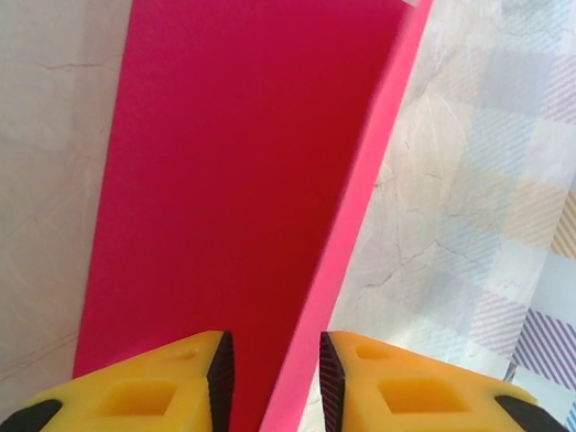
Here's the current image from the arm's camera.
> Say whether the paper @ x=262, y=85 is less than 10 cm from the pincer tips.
yes
